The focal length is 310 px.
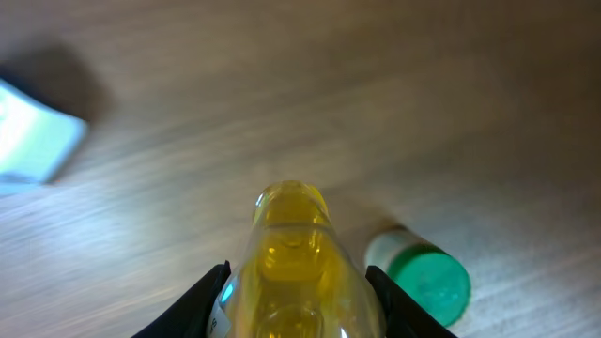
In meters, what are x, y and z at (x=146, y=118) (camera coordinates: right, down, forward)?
(-0.153, -0.051, 0.308)

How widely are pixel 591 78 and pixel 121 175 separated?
0.516 m

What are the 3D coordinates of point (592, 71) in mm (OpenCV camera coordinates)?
(325, -107, 334)

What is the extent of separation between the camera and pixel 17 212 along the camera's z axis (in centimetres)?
30.4

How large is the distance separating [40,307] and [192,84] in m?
0.276

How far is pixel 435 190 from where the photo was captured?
32.9 centimetres

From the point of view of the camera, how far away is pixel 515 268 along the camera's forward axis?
0.338 metres

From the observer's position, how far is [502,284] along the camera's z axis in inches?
13.32

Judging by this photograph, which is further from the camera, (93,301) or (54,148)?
(93,301)

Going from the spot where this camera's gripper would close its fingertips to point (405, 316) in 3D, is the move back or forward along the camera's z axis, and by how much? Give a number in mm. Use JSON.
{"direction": "back", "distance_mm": 32}

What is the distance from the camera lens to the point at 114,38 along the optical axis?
30.4 centimetres

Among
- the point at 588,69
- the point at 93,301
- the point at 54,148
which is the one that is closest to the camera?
the point at 54,148

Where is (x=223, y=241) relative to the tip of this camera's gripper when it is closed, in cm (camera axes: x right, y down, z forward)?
(-7.7, 4.1, 22.2)

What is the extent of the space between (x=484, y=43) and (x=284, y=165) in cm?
25.3

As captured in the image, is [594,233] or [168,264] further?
[594,233]

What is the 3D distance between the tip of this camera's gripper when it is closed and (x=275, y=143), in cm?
23.2

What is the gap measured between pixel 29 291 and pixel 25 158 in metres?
0.147

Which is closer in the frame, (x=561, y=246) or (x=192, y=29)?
(x=192, y=29)

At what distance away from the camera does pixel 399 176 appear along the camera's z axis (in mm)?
326

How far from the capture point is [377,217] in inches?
12.85

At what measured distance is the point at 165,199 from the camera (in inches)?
12.29

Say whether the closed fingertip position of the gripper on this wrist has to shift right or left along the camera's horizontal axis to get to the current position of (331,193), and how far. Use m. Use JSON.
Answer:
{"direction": "right", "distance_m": 0.036}

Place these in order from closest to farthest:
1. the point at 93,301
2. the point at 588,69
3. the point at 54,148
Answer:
the point at 54,148 → the point at 93,301 → the point at 588,69

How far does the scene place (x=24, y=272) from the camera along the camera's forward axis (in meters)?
0.306

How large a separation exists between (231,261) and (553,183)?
0.365 meters

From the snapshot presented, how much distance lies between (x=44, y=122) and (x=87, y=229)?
0.115m

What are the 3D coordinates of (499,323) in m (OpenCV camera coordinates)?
(0.228, 0.175, 0.340)
